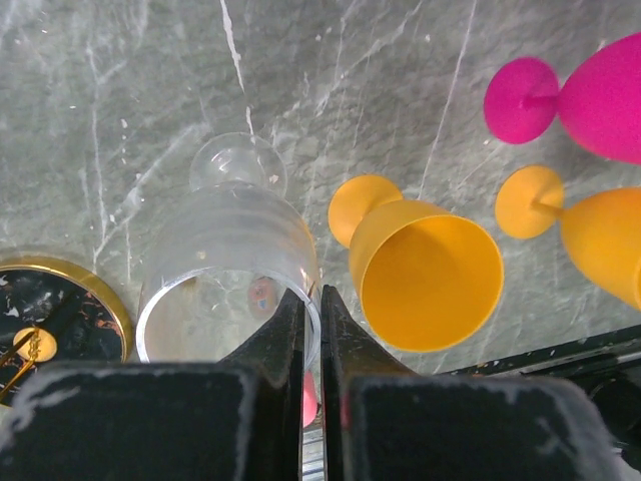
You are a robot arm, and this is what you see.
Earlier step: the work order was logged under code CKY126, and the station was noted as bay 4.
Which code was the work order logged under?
The work order was logged under code CKY126.
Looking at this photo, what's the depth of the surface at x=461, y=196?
Approx. 0.38 m.
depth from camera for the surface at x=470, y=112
Approx. 0.35 m.
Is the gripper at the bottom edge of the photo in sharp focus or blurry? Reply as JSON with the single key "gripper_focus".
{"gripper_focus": "blurry"}
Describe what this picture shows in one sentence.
A dark gripper is positioned at a clear plastic goblet lying on a grey marble-patterned surface, with orange-yellow and magenta goblets to the right and a round black object with a gold rim at the left.
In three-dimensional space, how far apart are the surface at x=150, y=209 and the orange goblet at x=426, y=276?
Approx. 0.24 m.
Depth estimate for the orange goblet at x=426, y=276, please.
Approx. 0.28 m.
